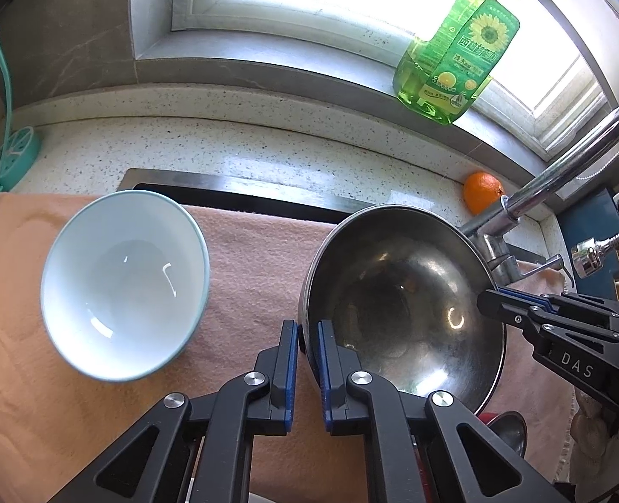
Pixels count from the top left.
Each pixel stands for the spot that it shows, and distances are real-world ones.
Measure the straight-line distance from the spot at [438, 372] to the spot at [477, 439].

125 millimeters

Is the spot at [477, 439] farther from the camera than the spot at [438, 372]? Return a boolean.

False

The spot at [269, 243] is how far from the spot at [293, 128]?

184 millimeters

Which has the larger depth value, the spot at [293, 128] or the spot at [269, 243]?

The spot at [293, 128]

need distance the spot at [394, 390] to the spot at [377, 115]

316 millimeters

Are the camera and the spot at [394, 390] separated by more than 160 millimeters? Return a boolean.

False

